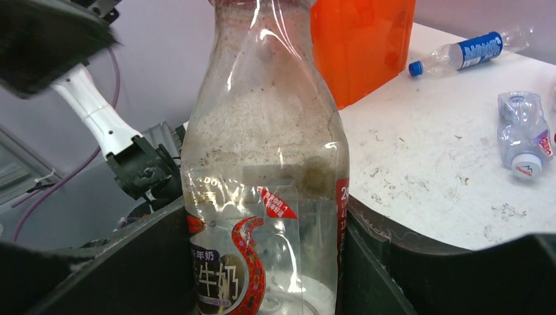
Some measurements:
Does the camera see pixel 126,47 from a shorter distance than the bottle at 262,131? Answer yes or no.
No.
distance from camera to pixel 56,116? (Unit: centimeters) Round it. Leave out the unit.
62
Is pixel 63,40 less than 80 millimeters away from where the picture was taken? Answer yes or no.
No.
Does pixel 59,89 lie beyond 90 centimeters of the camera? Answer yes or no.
No.
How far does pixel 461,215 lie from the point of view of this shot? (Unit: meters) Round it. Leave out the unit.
0.40
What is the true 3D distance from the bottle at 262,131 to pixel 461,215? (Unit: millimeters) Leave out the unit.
417
